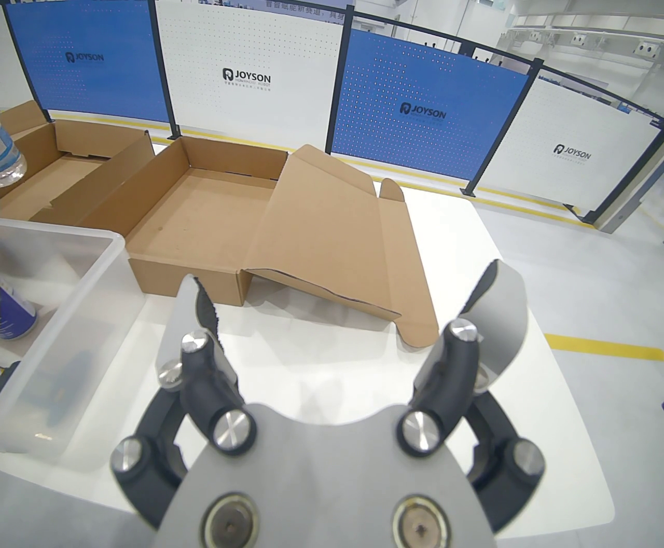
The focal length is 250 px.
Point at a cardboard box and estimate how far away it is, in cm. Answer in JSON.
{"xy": [208, 210], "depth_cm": 42.7}
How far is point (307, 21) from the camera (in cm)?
171.0
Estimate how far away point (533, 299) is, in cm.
154.5
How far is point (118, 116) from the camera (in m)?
2.296
